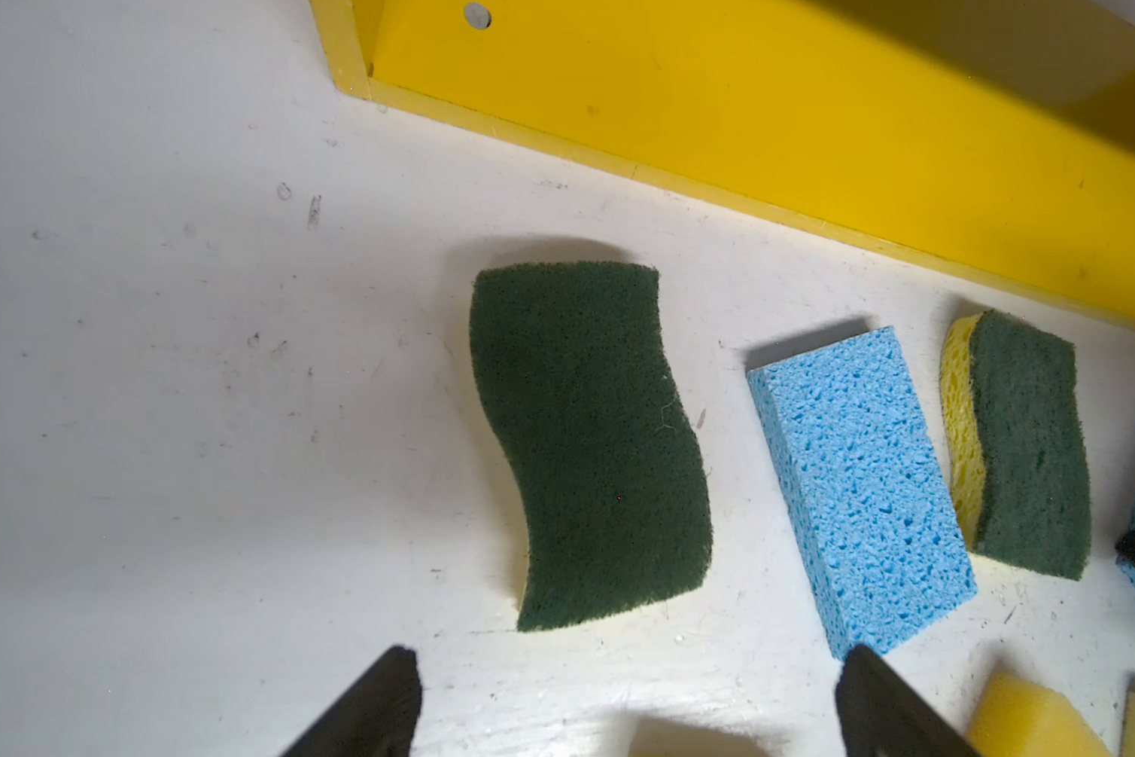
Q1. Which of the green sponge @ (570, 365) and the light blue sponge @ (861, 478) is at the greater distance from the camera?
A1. light blue sponge

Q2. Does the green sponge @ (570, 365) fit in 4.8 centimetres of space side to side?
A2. no

